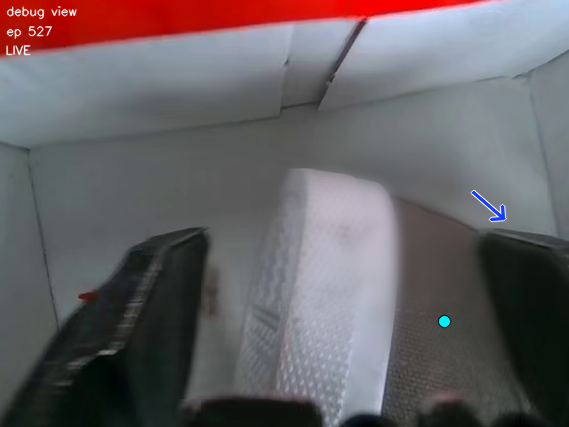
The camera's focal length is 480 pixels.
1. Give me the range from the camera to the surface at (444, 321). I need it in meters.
Roughly 0.103 m from the viewpoint.
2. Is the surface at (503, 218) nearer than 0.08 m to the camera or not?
No.
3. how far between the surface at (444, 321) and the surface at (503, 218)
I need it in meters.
They're about 0.044 m apart.
